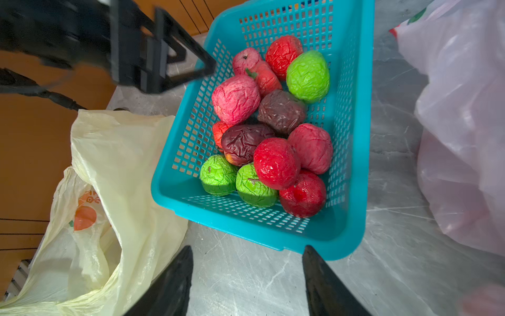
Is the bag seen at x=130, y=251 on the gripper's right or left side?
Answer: I'd say left.
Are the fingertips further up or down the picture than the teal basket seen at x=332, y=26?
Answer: The fingertips are further down in the picture.
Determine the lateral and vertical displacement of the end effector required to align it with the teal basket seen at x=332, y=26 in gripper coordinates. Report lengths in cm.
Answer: To center the teal basket seen at x=332, y=26 on the tool axis, the gripper moves 14.2 centimeters right and 13.6 centimeters up.
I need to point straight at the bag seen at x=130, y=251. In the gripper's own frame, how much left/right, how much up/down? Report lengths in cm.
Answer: In the end effector's frame, pointing the fingers straight at the bag seen at x=130, y=251 calls for a shift of 15.0 centimeters left and 11.5 centimeters down.
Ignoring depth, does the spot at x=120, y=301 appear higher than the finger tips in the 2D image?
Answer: No.
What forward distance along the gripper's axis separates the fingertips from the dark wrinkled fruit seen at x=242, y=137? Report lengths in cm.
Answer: Close to 18.6 centimeters.
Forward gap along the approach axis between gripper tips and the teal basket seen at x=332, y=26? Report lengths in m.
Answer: About 0.301 meters.
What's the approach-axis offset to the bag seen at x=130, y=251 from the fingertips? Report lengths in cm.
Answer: Roughly 8.6 centimeters ahead of the tips.
